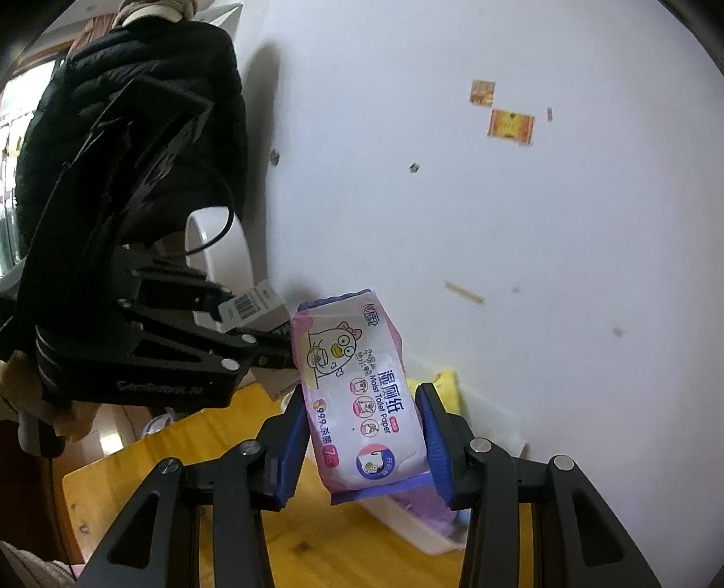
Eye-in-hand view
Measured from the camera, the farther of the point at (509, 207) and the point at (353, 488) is the point at (509, 207).
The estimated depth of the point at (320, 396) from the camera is 10 cm.
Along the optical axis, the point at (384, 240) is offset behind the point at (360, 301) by 32 cm.
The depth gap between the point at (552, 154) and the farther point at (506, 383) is 10 cm.
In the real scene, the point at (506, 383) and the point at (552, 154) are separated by 29 cm, point to point.
